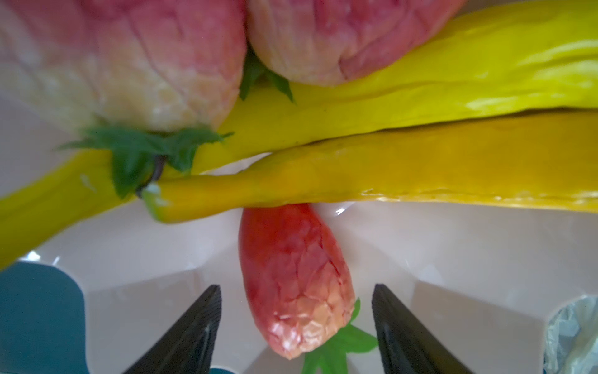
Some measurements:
Operator: Sideways and up-down adjustment to point the claw at the red strawberry located at (291, 278)? [cm]
Robot: 0.1 left; 2.2 up
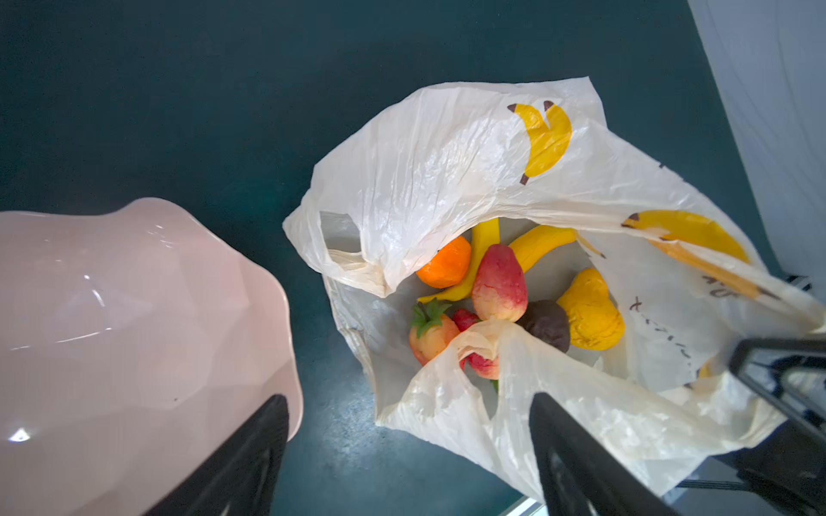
Operator: Sideways and up-down adjustment to point the claw at the plastic bag located at (446, 165)? [cm]
Robot: 2.6 right; 5.1 up
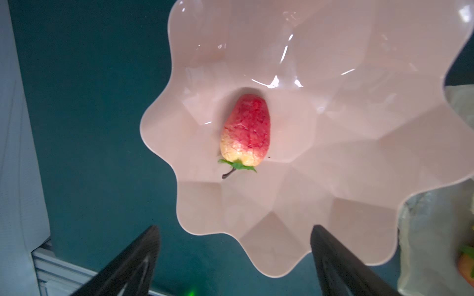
Operator: Sideways and up-down adjustment to point the claw at the strawberry located at (246, 129)? [cm]
Robot: 1.2 right; 3.1 up
